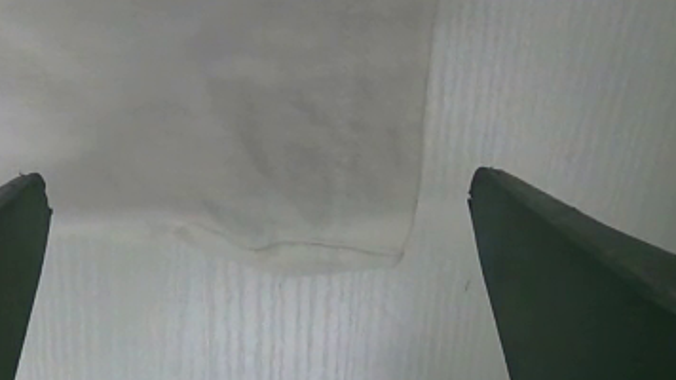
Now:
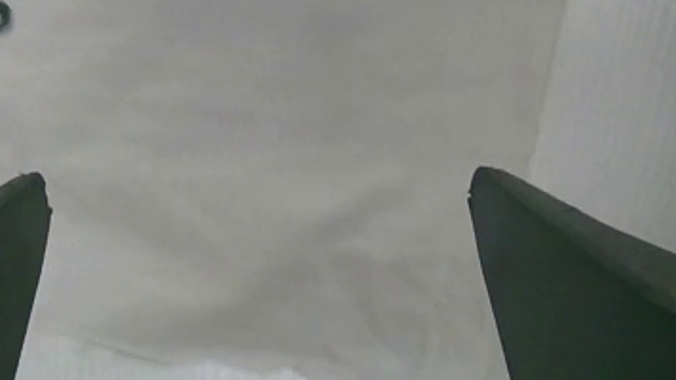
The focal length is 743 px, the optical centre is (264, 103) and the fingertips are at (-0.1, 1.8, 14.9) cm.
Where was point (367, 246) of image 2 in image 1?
[250, 70]
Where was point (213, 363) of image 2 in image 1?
[78, 237]
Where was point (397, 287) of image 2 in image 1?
[290, 118]
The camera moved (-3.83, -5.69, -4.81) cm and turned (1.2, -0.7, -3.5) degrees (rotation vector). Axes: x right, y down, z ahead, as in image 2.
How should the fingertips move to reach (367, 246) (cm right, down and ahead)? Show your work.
Match in image 1: (250, 70)
Lens distortion: small
Without the rotation = (250, 70) rotated by (-1.2, 0.7, 3.5) degrees = (261, 85)
Disparity in y = 85 - 246 = -161 px
Pixels from centre = 85 - 103 = -18 px
Depth = (focal length × move down - pixels from centre × move ahead) / disparity = (743 × (-5.69) - (-18) × (-4.81)) / (-161) = (-4227.67 - 86.58) / (-161) = -4314.25 / (-161) = 26.8 cm
Right of the camera = (x - centre x) × depth / focal length = (367 - 264) × 26.8 / 743 = 3.7 cm
Down from the camera = (y - centre y) × depth / focal length = (246 - 103) × 26.8 / 743 = 5.2 cm
From the fingertips = (right, down, depth) - fingertips = (3.7, 5.2, 26.8) - (-0.1, 1.8, 14.9) = (3.8, 3.4, 11.9) cm
Between the fingers? no
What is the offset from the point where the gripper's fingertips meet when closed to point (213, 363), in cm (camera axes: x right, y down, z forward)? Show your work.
Match in image 1: (78, 237)
Lens distortion: small
Without the rotation = (78, 237) rotated by (-1.2, 0.7, 3.5) degrees = (79, 241)
Disparity in x = 79 - 213 = -134 px
Pixels from centre = 79 - 264 = -185 px
Depth = (focal length × move right - pixels from centre × move ahead) / disparity = (743 × (-3.83) - (-185) × (-4.81)) / (-134) = (-2845.69 - 889.85) / (-134) = -3735.54 / (-134) = 27.9 cm
Right of the camera = (x - centre x) × depth / focal length = (213 - 264) × 27.9 / 743 = -1.9 cm
Down from the camera = (y - centre y) × depth / focal length = (363 - 103) × 27.9 / 743 = 9.8 cm
From the fingertips = (right, down, depth) - fingertips = (-1.9, 9.8, 27.9) - (-0.1, 1.8, 14.9) = (-1.8, 8.0, 13.0) cm
Between the fingers? no
